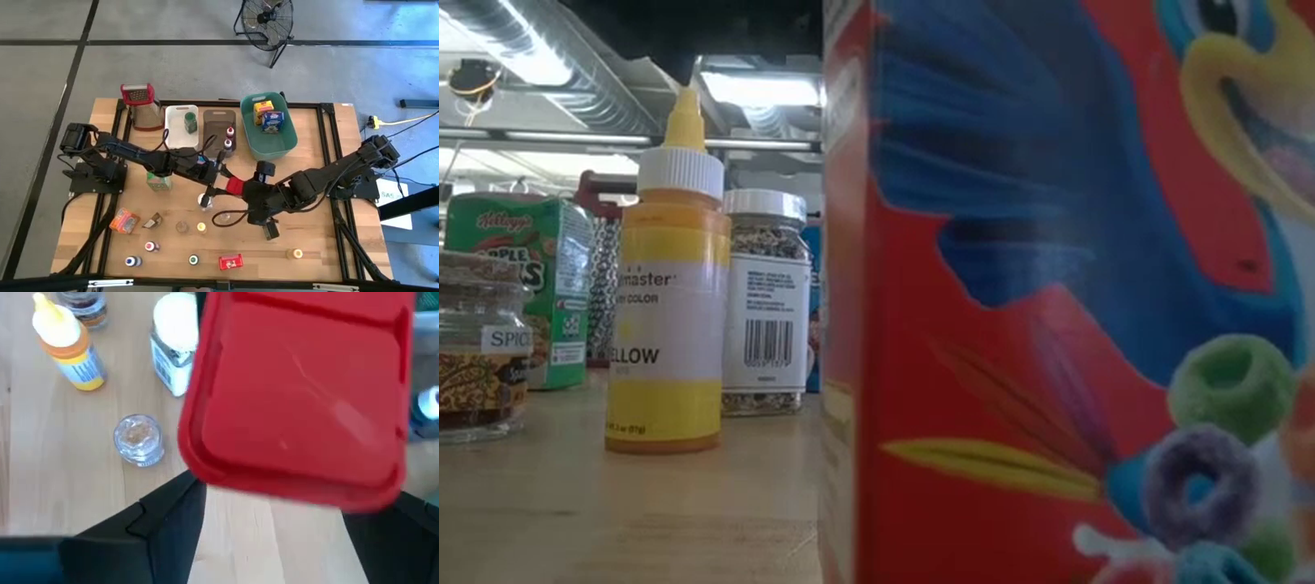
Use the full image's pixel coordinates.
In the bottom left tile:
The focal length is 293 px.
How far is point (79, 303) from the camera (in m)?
0.273
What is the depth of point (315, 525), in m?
0.314
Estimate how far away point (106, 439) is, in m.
0.285
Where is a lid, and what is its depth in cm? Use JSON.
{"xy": [230, 471], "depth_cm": 5.7}
